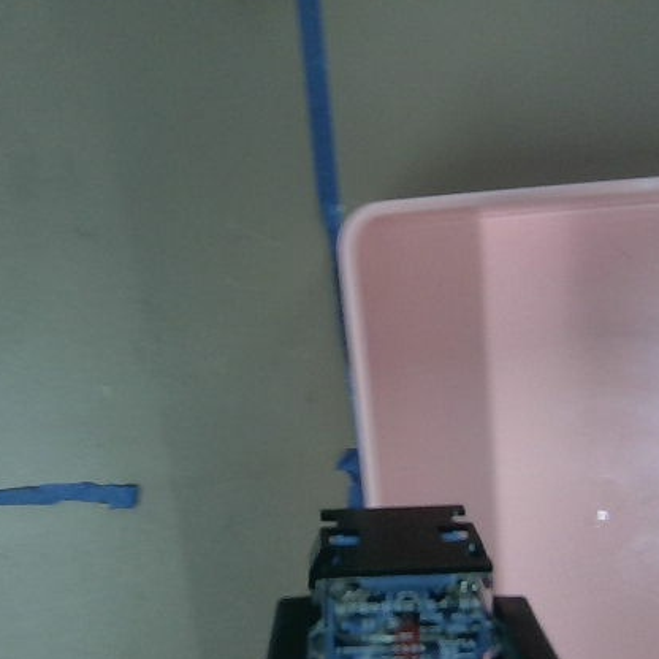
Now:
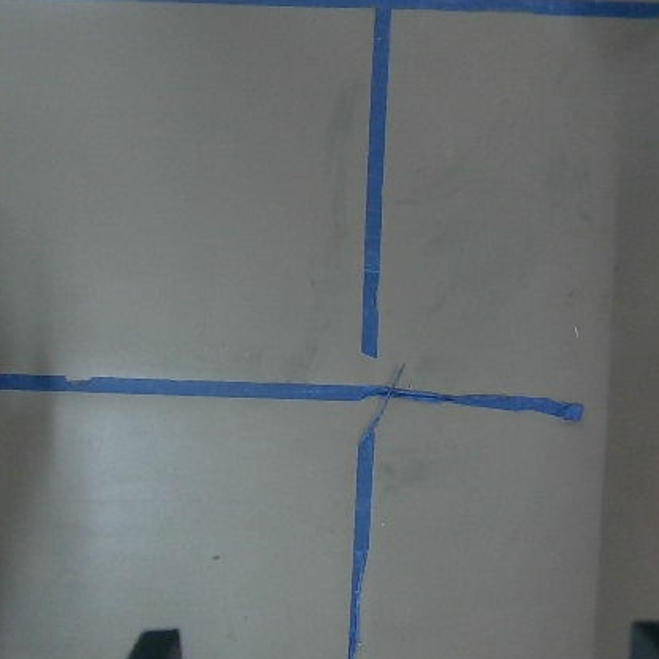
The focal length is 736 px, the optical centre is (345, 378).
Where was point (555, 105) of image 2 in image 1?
[4, 77]
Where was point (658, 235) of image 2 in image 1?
[193, 247]
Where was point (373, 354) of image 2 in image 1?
out of view
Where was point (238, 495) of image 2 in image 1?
out of view
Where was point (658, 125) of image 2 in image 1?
[162, 91]
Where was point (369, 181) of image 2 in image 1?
out of view
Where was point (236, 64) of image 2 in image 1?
out of view
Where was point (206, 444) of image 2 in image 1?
out of view
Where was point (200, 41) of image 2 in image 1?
out of view
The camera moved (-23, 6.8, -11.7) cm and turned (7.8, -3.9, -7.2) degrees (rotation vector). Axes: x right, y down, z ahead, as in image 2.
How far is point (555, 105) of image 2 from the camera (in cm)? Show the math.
In image 1: (4, 77)
Lens distortion: small
Corrected for the turn = (4, 77) rotated by (-7.8, 3.9, 7.2) degrees = (108, 161)
Disparity in x = 108 - 555 = -447 px
Pixels from centre = 108 - 345 = -237 px
Depth = (focal length * move right - pixels from centre * move ahead) / disparity = (736 * (-23) - (-237) * (-11.7)) / (-447) = (-16928 - 2772.9) / (-447) = -19700.9 / (-447) = 44.1 cm
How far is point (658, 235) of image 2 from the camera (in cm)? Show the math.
In image 1: (193, 247)
Lens distortion: small
Corrected for the turn = (193, 247) rotated by (-7.8, 3.9, 7.2) degrees = (257, 335)
Disparity in x = 257 - 658 = -401 px
Pixels from centre = 257 - 345 = -88 px
Depth = (focal length * move right - pixels from centre * move ahead) / disparity = (736 * (-23) - (-88) * (-11.7)) / (-401) = (-16928 - 1029.6) / (-401) = -17957.6 / (-401) = 44.8 cm
